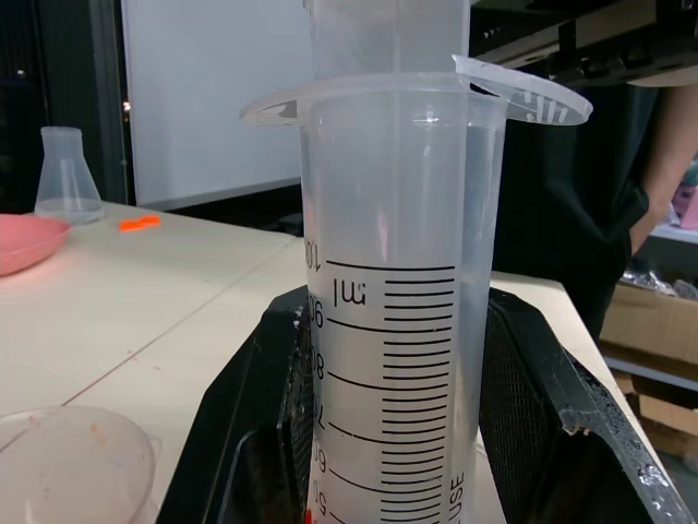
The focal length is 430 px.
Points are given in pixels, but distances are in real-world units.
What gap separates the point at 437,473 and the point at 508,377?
0.024 m

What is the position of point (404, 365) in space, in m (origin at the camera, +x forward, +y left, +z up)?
(0.074, -0.010, -0.018)

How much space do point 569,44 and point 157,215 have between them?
2.400 feet

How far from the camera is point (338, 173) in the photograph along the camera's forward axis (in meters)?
0.073

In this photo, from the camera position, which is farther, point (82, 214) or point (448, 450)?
point (82, 214)

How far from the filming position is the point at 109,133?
0.945 meters

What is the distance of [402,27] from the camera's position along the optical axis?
0.068 meters

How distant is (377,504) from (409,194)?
5.9cm

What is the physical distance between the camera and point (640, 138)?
2.073 ft

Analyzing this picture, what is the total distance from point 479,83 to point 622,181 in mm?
697

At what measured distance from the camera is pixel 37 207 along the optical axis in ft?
2.049

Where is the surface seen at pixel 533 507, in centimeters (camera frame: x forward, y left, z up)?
(6.5, -2.8, -3.7)

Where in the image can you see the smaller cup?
(71, 464)

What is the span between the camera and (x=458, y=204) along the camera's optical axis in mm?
71

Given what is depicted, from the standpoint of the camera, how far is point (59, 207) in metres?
0.620

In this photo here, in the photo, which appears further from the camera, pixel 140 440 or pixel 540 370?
pixel 140 440

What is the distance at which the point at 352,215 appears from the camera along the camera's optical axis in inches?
2.84
